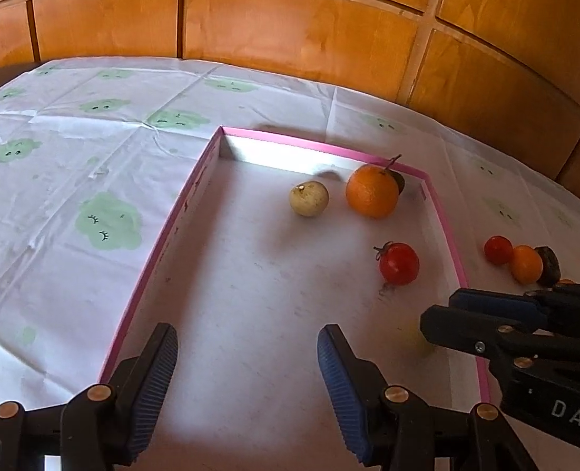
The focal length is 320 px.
Hey, which is nearer the camera, point 329,60 or point 435,380? -> That would be point 435,380.
Find the depth of point 455,126. -> Approximately 48.9 cm.
Roughly how much farther back than point 229,394 is point 342,306? -> I'd say 5.0 cm.
